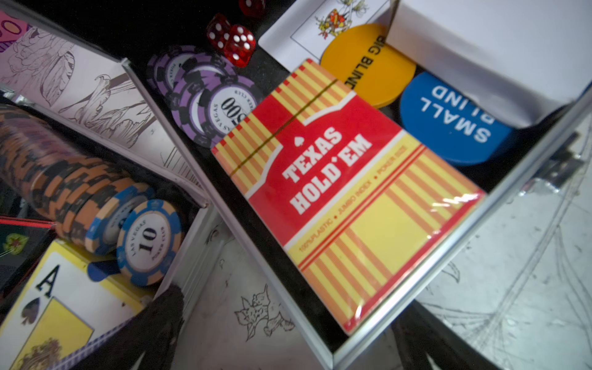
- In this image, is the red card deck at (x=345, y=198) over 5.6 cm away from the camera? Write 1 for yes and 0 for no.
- 1
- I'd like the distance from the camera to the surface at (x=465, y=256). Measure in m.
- About 0.095 m.
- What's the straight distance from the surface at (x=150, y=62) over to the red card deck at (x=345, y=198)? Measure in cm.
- About 13.3 cm.
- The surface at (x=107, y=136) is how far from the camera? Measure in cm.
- About 17.1 cm.
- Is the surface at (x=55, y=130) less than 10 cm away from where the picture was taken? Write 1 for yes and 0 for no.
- 0
